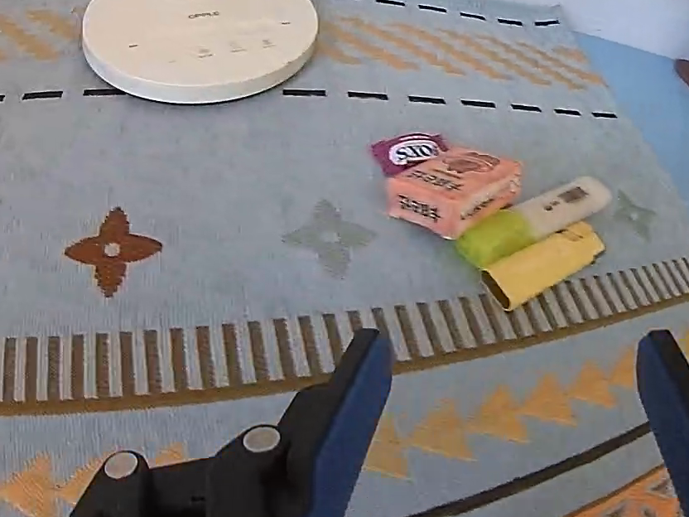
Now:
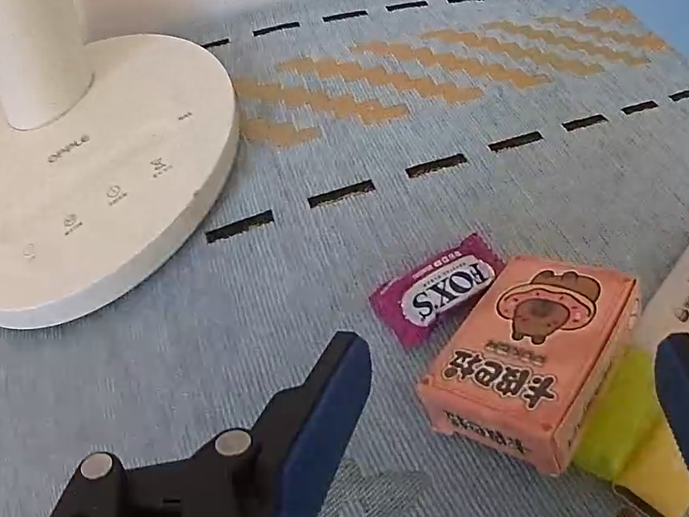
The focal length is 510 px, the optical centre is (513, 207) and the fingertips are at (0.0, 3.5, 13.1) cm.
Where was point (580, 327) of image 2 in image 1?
[483, 172]
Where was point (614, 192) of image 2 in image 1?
[529, 149]
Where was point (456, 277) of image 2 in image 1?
[423, 147]
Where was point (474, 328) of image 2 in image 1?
[427, 165]
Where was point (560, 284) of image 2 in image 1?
[478, 157]
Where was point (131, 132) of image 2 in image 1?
[249, 19]
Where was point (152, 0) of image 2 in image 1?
out of view
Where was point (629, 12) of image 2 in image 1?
[584, 56]
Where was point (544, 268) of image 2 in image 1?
[472, 151]
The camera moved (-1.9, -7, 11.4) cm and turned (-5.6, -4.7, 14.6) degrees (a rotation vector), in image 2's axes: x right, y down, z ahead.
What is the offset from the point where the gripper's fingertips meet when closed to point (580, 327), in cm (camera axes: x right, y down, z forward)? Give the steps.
In image 1: (483, 172)
Lens distortion: small
Without the rotation = (483, 172) rotated by (5.6, 4.7, -14.6) degrees = (510, 126)
Disparity in y = 126 - 327 = -201 px
Pixels from centre = 126 - 207 = -81 px
Depth = (focal length · move down - pixels from centre · move ahead) / disparity = (510 · (-7) - (-81) · 11.4) / (-201) = (-3570 - (-923.4)) / (-201) = -2646.6 / (-201) = 13.2 cm
Right of the camera = (x - centre x) · depth / focal length = (580 - 513) · 13.2 / 510 = 1.7 cm
Down from the camera = (y - centre y) · depth / focal length = (327 - 207) · 13.2 / 510 = 3.1 cm
Offset = (right, down, depth) - fingertips = (1.7, 3.1, 13.2) - (0.0, 3.5, 13.1) = (1.7, -0.4, 0.1) cm
Would closing now pinch that exact spot? yes
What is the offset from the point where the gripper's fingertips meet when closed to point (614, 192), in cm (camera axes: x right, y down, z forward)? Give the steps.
In image 1: (529, 149)
Lens distortion: small
Without the rotation = (529, 149) rotated by (5.6, 4.7, -14.6) degrees = (549, 90)
Disparity in y = 90 - 192 = -102 px
Pixels from centre = 90 - 207 = -117 px
Depth = (focal length · move down - pixels from centre · move ahead) / disparity = (510 · (-7) - (-117) · 11.4) / (-102) = (-3570 - (-1333.8)) / (-102) = -2236.2 / (-102) = 21.9 cm
Right of the camera = (x - centre x) · depth / focal length = (614 - 513) · 21.9 / 510 = 4.3 cm
Down from the camera = (y - centre y) · depth / focal length = (192 - 207) · 21.9 / 510 = -0.6 cm
Offset = (right, down, depth) - fingertips = (4.3, -0.6, 21.9) - (0.0, 3.5, 13.1) = (4.3, -4.1, 8.8) cm
Would closing now pinch that exact spot? no
